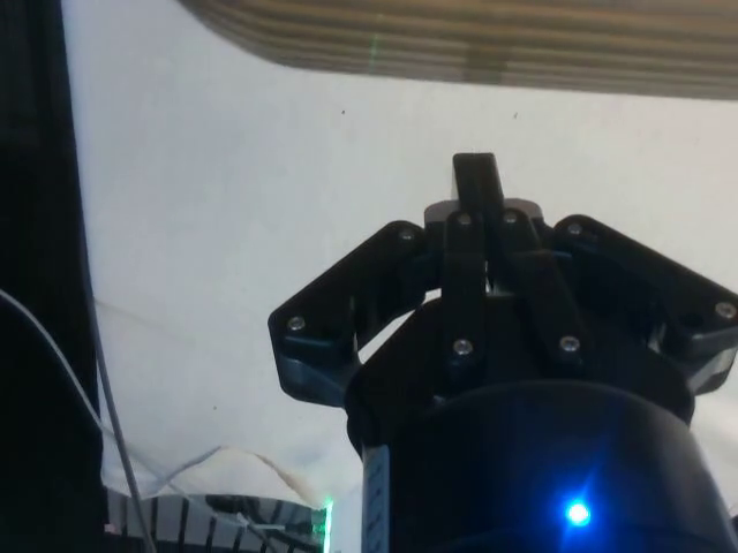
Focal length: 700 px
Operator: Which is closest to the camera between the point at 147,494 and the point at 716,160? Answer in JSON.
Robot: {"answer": "point at 716,160"}
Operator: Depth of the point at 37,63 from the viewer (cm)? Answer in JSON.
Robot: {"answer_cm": 114.1}
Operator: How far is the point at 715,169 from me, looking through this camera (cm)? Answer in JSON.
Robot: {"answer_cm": 49.5}
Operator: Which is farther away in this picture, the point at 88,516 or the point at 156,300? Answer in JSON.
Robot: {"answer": "point at 88,516"}
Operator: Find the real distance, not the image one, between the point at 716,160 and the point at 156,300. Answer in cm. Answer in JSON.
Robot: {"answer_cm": 46.0}
